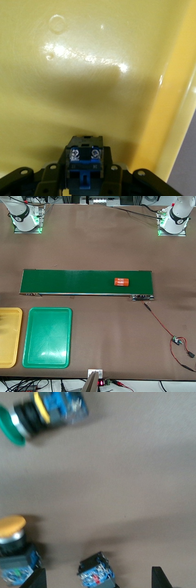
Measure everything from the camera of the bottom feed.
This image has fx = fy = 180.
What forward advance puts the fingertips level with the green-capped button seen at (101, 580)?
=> 0.051 metres
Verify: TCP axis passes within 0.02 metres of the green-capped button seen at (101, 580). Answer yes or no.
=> no
